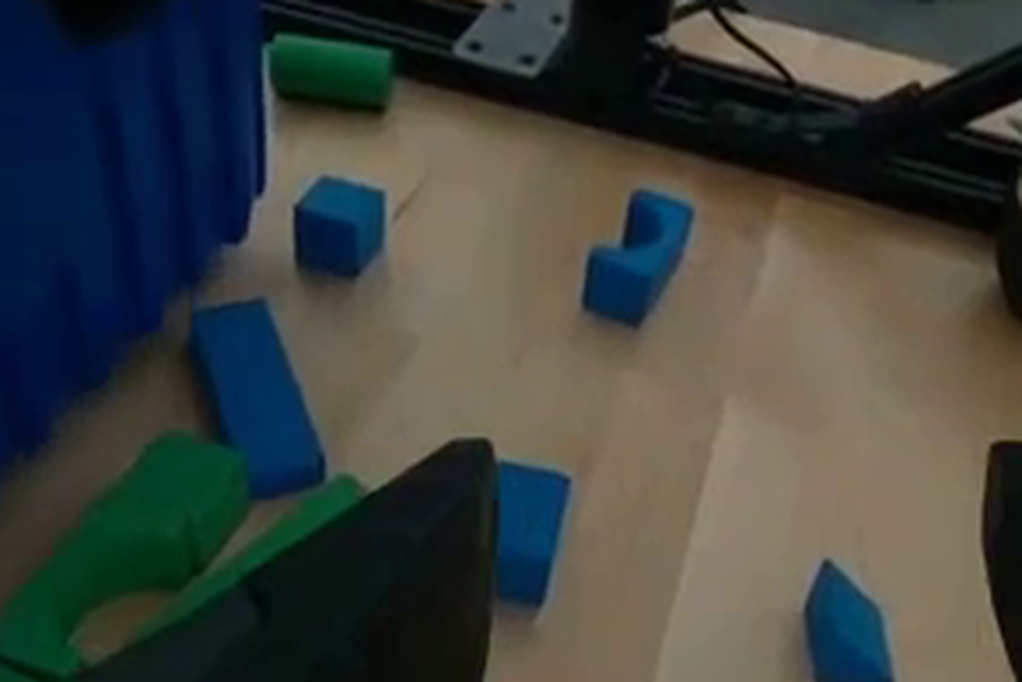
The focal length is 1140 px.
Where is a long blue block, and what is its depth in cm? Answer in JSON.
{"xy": [257, 393], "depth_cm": 41.8}
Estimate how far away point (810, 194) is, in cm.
60.8
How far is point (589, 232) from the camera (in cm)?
54.9
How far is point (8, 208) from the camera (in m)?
0.315
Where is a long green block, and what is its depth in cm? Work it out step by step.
Pixel: (155, 533)
Edge pixels: (26, 667), (229, 450)
Apparent span = √((229 − 26)² + (667 − 450)²) = 297 px
True span ≈ 8.9 cm
Depth = focal length × true span / apparent span = 1140 × 8.9 / 297 = 34.2 cm
